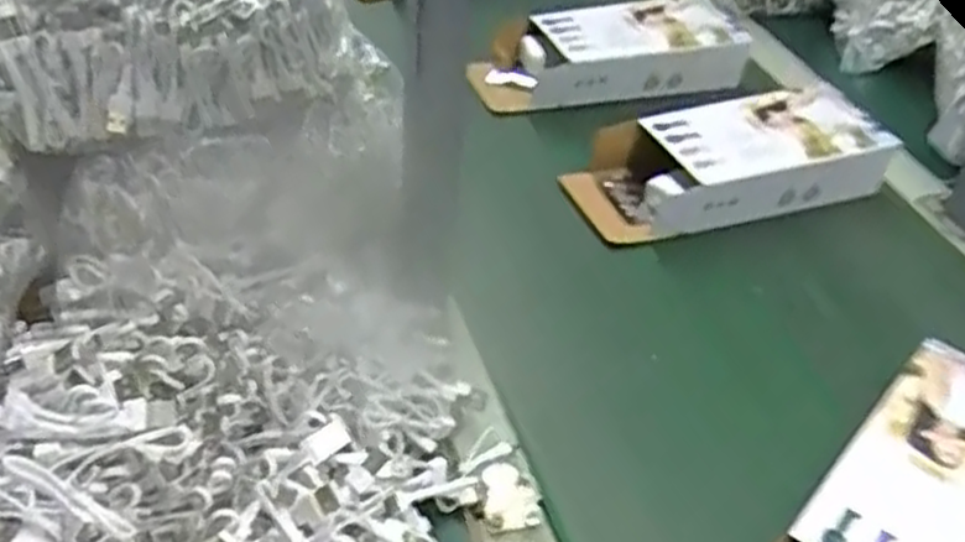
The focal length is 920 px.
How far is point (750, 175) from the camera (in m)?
0.715
